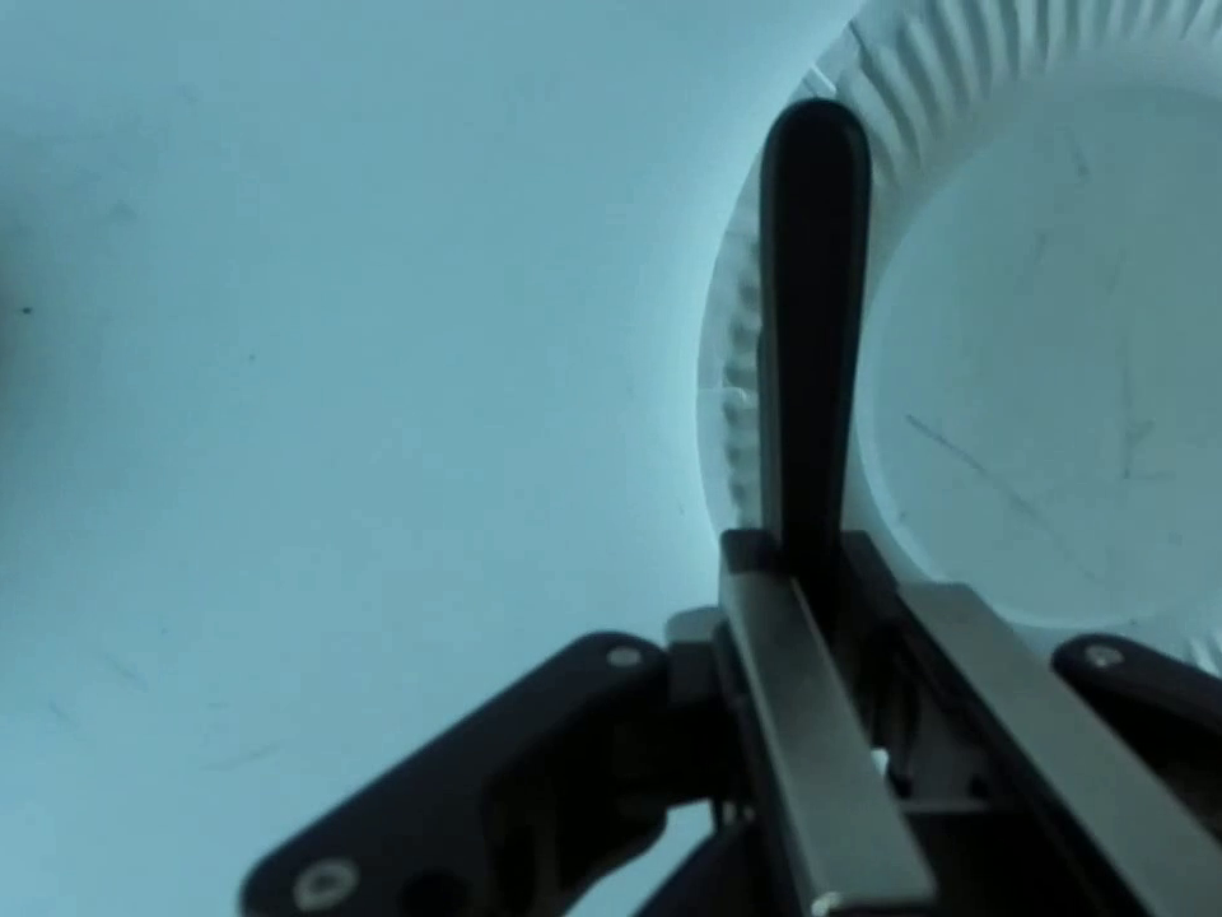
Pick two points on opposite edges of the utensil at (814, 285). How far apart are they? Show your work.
True span ~ 7.3 cm
Edges: (810, 592), (817, 98)
Apparent span = sqrt((817 - 810)**2 + (592 - 98)**2) = 494 px
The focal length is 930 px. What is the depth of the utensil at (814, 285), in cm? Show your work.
Depth = focal length * true span / apparent span = 930 * 7.3 / 494 = 13.7 cm
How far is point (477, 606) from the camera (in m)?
0.233
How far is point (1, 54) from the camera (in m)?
0.191
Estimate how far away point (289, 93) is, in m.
0.200
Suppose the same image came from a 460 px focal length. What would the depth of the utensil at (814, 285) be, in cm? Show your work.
Depth = focal length * true span / apparent span = 460 * 7.3 / 494 = 6.8 cm
